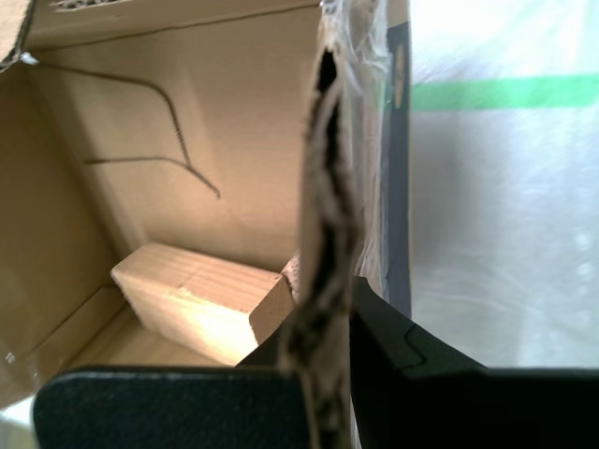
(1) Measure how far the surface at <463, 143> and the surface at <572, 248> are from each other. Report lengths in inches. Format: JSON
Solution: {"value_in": 3.3}
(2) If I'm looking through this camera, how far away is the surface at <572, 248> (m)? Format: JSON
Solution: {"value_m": 0.201}
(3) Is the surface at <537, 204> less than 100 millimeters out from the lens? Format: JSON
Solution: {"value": false}
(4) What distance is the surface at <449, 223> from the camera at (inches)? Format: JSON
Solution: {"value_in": 8.8}
